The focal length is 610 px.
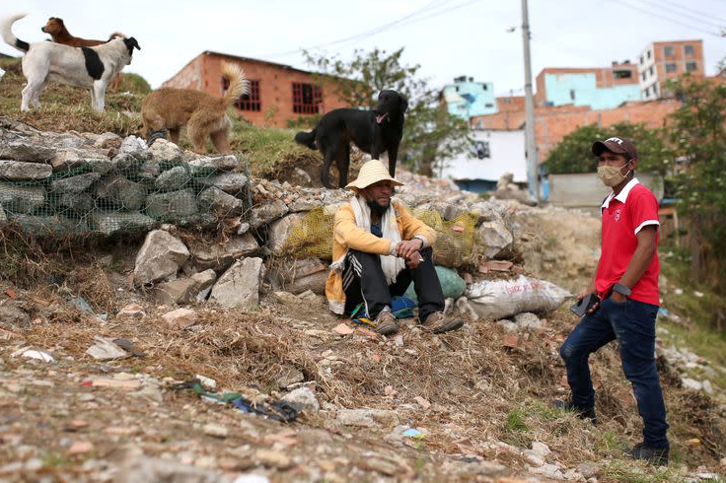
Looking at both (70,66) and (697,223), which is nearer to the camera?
(70,66)

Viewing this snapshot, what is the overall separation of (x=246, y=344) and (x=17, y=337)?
1.28m

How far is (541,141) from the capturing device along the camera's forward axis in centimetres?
4020

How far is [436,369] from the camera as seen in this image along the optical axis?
4150mm

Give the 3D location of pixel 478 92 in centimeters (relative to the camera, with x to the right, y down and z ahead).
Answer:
(978, -1260, 5125)

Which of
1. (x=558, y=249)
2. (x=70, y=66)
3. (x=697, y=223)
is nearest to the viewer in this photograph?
(x=70, y=66)

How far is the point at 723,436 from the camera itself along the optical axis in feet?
16.8

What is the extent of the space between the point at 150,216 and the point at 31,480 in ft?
11.6

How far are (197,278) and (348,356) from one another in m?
1.60

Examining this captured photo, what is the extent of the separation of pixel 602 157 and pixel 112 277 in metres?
3.74

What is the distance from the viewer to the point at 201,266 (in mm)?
5120

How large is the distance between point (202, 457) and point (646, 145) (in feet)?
44.3

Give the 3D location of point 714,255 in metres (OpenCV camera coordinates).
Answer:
(6.77, 0.28, 11.63)

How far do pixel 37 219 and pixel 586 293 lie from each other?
4.01 m

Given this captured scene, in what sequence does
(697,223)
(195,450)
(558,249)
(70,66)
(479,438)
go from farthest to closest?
(697,223), (558,249), (70,66), (479,438), (195,450)

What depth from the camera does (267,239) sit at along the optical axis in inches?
217

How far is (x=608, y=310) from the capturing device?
3.50m

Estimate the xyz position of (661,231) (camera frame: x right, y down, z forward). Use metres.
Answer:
(6.27, -0.22, 12.71)

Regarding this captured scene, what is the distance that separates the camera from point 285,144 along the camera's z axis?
8431 mm

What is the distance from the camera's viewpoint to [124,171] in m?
5.03

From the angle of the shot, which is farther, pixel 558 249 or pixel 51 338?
pixel 558 249

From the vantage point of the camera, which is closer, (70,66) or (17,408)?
(17,408)

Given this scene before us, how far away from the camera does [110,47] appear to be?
8.12 meters
